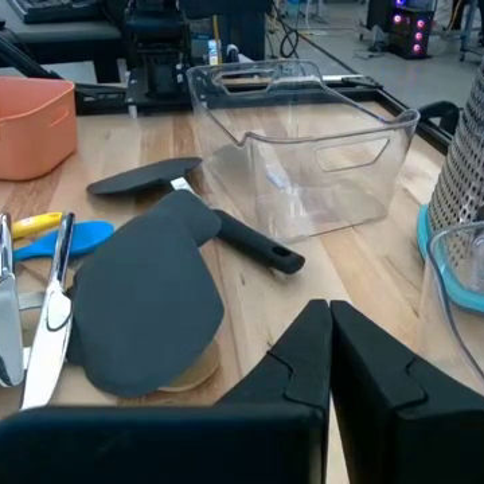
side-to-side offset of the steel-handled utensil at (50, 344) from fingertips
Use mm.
left by 163 millimeters

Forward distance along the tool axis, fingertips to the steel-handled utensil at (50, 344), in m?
0.139 meters

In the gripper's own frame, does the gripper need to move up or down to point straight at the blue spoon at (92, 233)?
down

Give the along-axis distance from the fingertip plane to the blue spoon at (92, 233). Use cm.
27.2 centimeters

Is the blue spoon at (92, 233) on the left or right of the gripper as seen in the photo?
left

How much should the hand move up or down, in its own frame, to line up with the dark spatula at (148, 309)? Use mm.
down by 82 millimeters

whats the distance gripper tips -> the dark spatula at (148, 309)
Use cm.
19.9 centimeters

